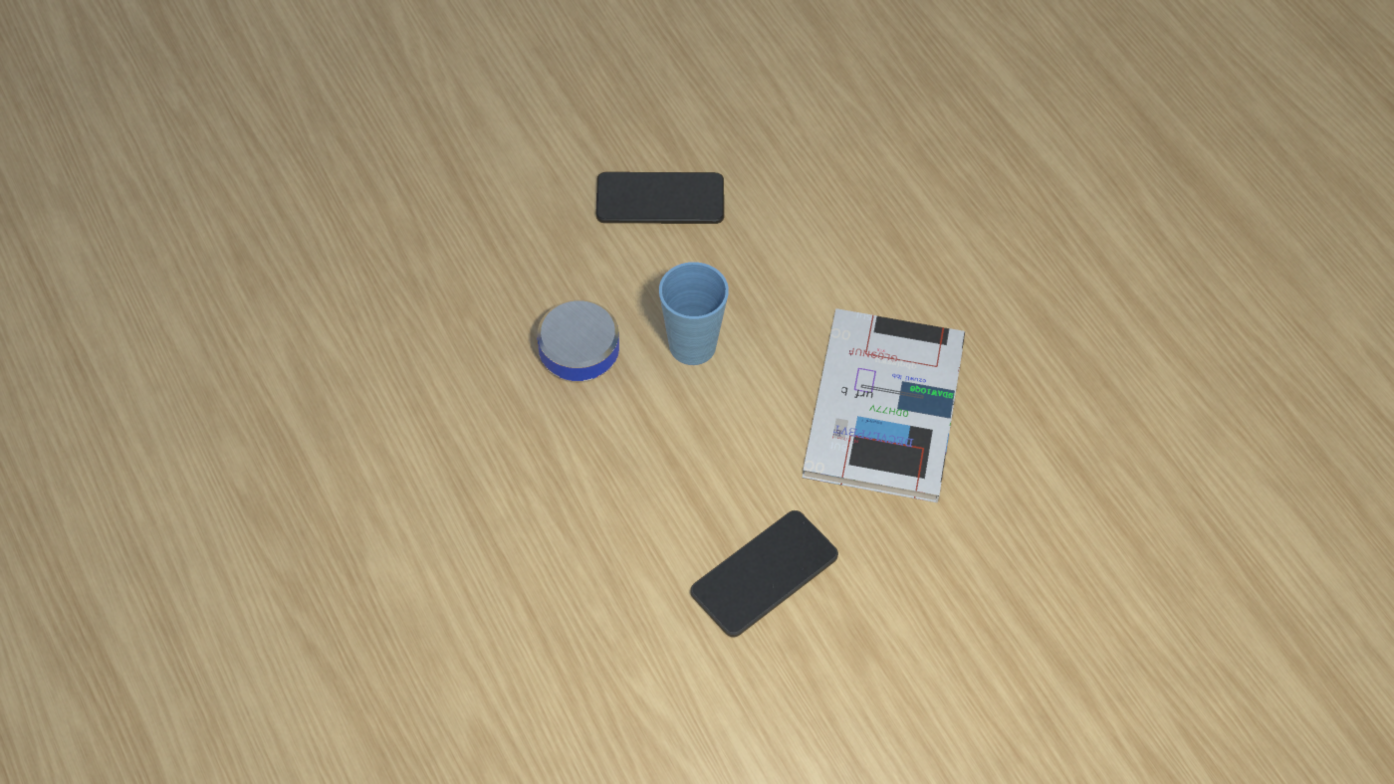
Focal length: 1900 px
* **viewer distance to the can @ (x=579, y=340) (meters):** 1.97
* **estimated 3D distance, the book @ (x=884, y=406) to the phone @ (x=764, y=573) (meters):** 0.23
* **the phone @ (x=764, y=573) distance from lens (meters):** 1.86
